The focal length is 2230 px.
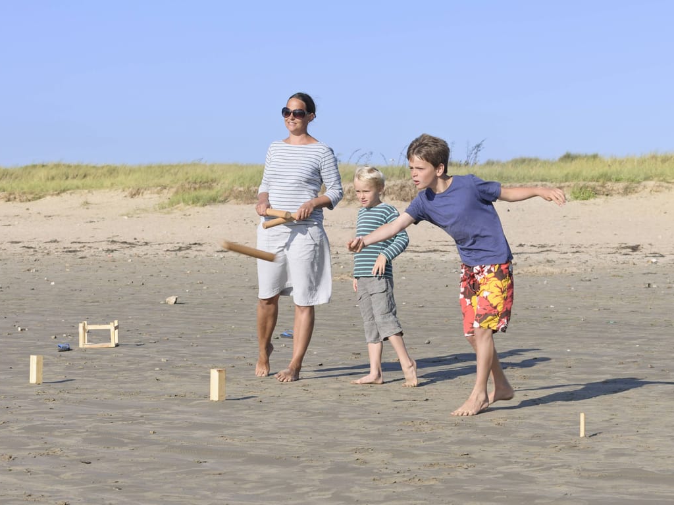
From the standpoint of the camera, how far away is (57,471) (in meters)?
9.55

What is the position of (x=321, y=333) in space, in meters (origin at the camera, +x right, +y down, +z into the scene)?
(-0.14, 0.72, 19.71)

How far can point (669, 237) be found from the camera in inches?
1480

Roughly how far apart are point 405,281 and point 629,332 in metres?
9.14

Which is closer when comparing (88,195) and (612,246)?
(612,246)

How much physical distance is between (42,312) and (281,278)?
814cm

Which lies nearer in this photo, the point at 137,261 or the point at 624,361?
the point at 624,361

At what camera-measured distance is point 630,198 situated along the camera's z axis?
4482 centimetres

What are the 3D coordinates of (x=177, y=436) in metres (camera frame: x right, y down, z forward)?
(-0.78, 0.91, 10.97)

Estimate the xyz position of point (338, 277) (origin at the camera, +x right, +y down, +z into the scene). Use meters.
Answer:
(0.02, 0.33, 29.05)

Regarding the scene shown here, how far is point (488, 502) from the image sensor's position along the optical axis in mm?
8634

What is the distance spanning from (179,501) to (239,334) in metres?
10.7

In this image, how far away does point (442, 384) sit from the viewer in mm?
14608

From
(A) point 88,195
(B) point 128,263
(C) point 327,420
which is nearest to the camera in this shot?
(C) point 327,420

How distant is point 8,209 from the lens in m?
52.1

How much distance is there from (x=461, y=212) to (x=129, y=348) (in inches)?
230

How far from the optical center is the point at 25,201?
54466mm

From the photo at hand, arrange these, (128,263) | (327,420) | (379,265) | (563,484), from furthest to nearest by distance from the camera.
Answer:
(128,263) → (379,265) → (327,420) → (563,484)

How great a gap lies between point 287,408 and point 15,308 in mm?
10837

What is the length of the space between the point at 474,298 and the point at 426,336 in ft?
22.9

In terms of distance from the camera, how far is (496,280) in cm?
1232

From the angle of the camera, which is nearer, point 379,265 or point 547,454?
point 547,454

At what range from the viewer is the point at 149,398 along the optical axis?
13.1 metres
